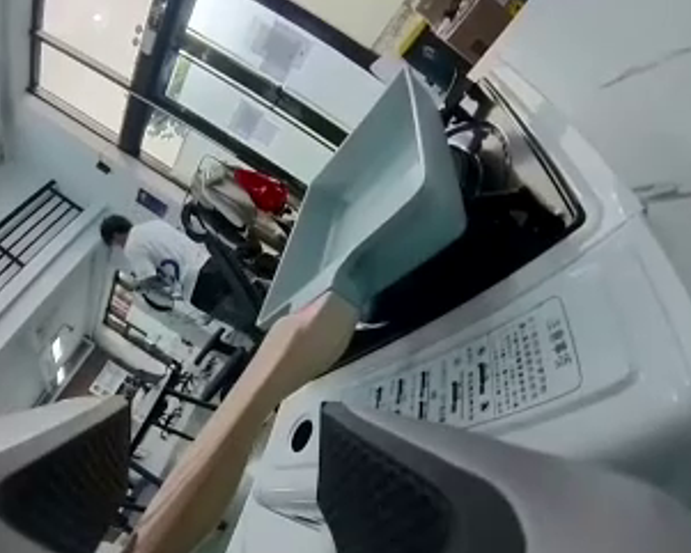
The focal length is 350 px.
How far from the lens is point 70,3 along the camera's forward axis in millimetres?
2221

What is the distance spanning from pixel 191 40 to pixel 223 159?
1333 millimetres

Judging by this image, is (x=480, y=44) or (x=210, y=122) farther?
(x=210, y=122)

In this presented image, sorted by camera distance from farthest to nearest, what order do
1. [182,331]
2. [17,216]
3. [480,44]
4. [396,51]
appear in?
[182,331] > [17,216] > [396,51] > [480,44]

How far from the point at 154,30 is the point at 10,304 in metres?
3.553

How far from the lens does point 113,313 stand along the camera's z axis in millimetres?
5709

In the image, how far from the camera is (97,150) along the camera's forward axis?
10.699 ft

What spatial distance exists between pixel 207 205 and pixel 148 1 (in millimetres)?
2209

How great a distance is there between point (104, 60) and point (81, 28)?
1.557ft

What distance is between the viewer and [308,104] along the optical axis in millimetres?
3030

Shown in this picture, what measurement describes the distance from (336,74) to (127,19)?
2.231 m

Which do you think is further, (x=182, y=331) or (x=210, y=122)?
(x=182, y=331)

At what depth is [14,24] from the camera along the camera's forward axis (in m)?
2.029

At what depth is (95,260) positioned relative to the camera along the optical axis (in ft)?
14.888

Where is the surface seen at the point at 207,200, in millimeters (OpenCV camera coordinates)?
(-1384, -777, 3307)

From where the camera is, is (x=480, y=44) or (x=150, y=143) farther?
(x=150, y=143)

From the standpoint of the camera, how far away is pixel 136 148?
137.07 inches

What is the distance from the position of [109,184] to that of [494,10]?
4391 mm

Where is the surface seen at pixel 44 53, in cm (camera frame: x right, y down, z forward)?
(-349.7, -276.9, 262.1)

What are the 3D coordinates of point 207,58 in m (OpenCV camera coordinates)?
(-1.198, -2.103, 2.743)

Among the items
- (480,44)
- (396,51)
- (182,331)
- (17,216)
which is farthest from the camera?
(182,331)

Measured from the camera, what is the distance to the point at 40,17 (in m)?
2.257

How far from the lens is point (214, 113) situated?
3170 mm
